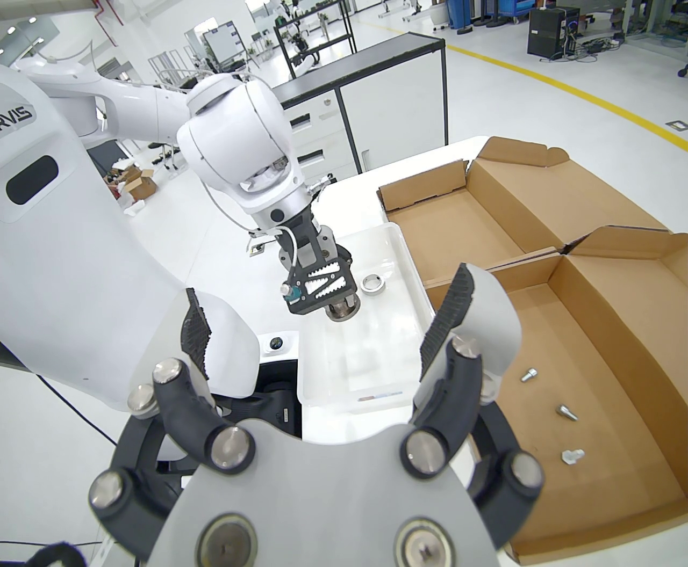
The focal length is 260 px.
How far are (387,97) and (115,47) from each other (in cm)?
630.3

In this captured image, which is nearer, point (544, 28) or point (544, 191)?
point (544, 191)

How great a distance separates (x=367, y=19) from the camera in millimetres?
4698

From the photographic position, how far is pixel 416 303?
436mm

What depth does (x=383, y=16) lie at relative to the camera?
14.995 ft

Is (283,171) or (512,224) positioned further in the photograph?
(512,224)

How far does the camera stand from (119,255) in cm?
34.2

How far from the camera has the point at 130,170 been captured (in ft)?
12.912

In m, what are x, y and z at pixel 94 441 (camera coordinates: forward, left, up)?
(1.395, 1.375, -0.974)

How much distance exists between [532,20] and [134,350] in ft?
15.185

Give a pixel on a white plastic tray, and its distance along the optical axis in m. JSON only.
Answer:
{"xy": [397, 238], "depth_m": 0.467}

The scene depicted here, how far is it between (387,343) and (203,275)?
2.053 meters

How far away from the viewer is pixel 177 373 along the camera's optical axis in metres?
0.073

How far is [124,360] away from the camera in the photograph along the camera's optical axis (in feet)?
1.125

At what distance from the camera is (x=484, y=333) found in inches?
2.87

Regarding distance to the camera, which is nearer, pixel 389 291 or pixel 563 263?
pixel 563 263

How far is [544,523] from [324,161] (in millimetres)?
1103

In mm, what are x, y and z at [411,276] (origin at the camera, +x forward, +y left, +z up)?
(411, -126, -5)
